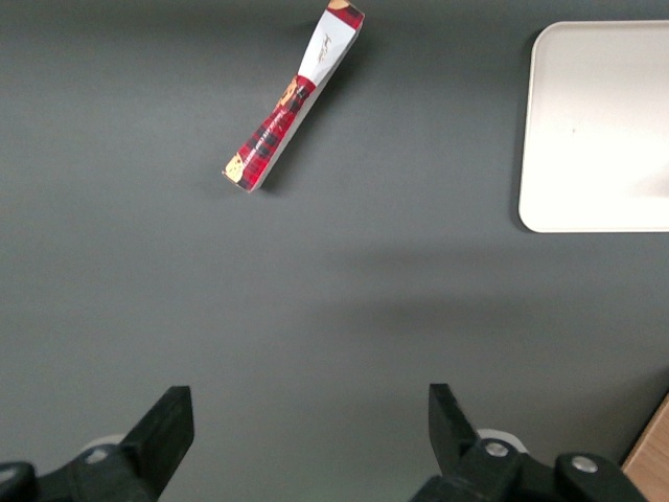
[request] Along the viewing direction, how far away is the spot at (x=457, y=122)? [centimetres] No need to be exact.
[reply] 54 centimetres, roughly.
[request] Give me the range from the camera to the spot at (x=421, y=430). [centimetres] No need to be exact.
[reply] Its depth is about 64 centimetres.
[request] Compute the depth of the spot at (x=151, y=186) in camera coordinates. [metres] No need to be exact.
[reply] About 0.56 metres.
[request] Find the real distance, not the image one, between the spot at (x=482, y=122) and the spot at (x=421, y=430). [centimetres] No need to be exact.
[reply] It's about 47 centimetres.
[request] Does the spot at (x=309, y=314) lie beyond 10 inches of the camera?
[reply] yes
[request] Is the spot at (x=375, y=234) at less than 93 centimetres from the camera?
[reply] yes
